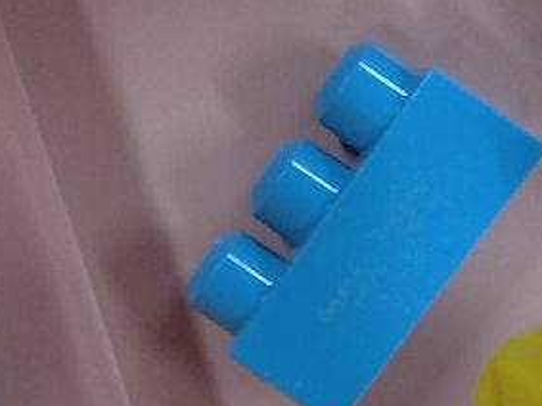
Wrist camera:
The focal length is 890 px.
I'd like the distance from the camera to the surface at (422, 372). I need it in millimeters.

It's roughly 280 millimeters from the lens.

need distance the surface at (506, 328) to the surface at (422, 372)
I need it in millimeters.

That's roughly 29 millimeters.

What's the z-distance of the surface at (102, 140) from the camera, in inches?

About 10.7 inches from the camera.

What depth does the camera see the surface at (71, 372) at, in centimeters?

The depth is 24.6 centimeters.

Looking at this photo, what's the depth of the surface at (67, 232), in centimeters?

Maybe 27.3 centimeters.

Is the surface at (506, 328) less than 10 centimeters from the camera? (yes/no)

No.

